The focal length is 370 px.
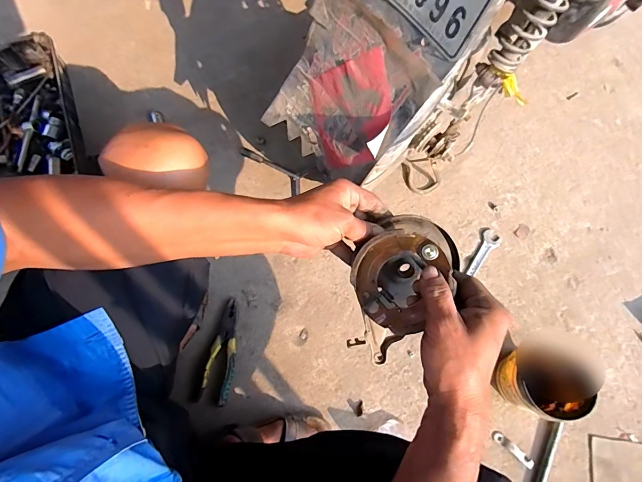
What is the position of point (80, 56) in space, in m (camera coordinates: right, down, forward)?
(-0.536, -0.411, 0.826)

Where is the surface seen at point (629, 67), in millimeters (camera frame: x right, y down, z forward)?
(746, -420, 895)

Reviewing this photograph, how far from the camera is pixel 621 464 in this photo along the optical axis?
64.0 centimetres

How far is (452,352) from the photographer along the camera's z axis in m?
0.31

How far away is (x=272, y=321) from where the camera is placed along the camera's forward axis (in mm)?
699

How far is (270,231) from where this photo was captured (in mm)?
358

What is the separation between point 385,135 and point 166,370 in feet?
1.36

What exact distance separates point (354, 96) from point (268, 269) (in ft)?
1.27

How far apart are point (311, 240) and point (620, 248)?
739 mm

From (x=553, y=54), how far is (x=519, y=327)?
0.66 m

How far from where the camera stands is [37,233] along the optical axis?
1.029 feet

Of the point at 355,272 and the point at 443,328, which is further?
the point at 355,272

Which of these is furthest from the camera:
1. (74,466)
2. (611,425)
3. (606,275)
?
(606,275)

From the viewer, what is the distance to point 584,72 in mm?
886

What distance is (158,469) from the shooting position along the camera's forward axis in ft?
1.05

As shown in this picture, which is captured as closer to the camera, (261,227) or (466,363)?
(466,363)

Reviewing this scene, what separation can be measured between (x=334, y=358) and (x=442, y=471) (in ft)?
1.34

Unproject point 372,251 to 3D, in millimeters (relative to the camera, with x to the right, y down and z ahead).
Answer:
(54, 11, 387)

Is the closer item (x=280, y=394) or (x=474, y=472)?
(x=474, y=472)

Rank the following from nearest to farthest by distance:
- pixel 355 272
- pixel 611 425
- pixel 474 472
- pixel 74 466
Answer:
pixel 74 466 < pixel 474 472 < pixel 355 272 < pixel 611 425

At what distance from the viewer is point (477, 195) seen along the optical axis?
2.623 ft

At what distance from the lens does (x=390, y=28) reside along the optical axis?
15.62 inches

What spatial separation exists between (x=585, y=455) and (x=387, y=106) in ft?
2.27
